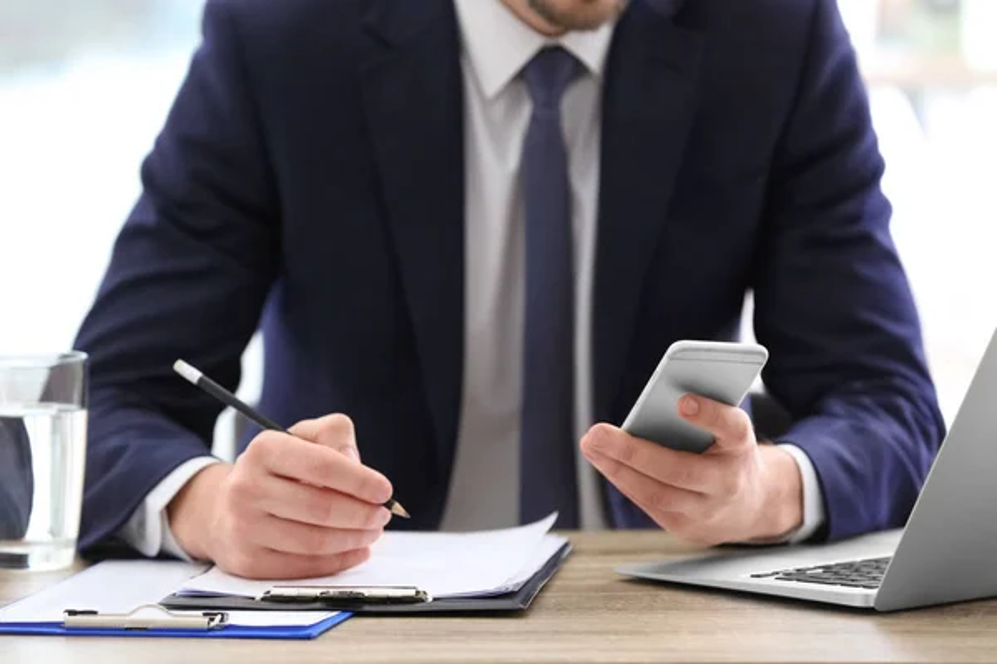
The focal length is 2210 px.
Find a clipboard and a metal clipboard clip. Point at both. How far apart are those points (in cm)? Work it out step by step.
Clipboard: at (379, 601), depth ~ 145.6 cm
Metal clipboard clip: at (346, 595), depth ~ 145.1 cm
Gap across the image ~ 2.2 cm
Depth gap = 145.6 - 145.1 = 0.5 cm
Distance = sqrt(gap across the image**2 + depth gap**2) = sqrt(2.2**2 + 0.5**2) = 2.3 cm
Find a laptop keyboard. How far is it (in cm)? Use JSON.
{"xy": [834, 573], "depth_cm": 155.6}
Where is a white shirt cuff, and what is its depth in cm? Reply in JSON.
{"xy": [155, 513], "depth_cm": 169.7}
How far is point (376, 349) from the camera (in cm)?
213.6
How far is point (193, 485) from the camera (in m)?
1.726
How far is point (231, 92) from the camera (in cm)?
210.0
